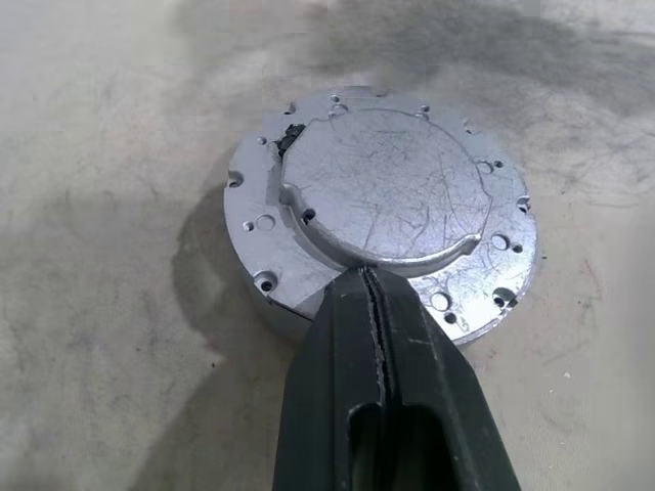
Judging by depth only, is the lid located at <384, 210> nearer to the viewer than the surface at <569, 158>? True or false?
true
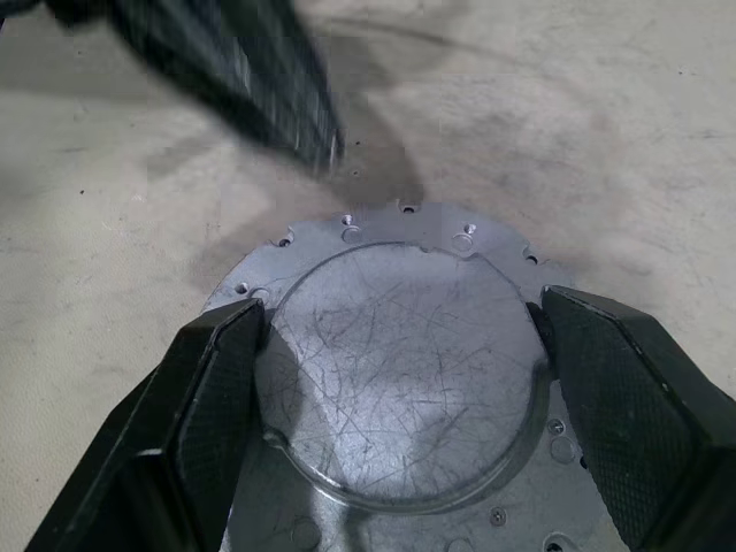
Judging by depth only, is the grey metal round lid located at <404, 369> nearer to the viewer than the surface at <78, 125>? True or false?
true
